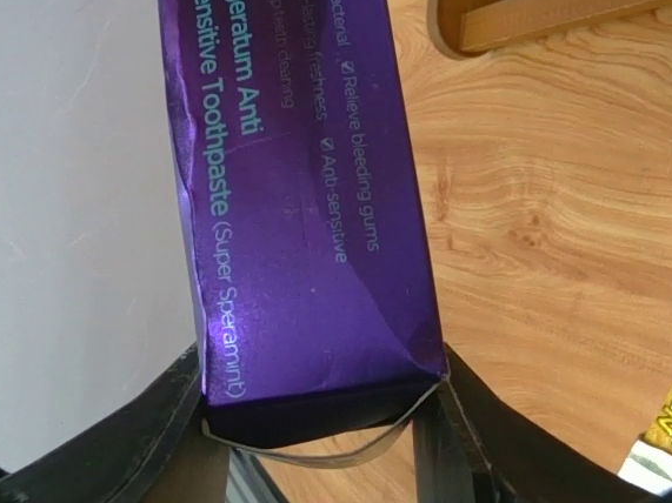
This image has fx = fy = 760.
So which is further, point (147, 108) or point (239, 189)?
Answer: point (147, 108)
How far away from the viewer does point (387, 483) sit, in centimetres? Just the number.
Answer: 49.6
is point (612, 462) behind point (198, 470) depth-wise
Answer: yep
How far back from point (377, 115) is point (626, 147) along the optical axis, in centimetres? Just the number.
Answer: 20.7
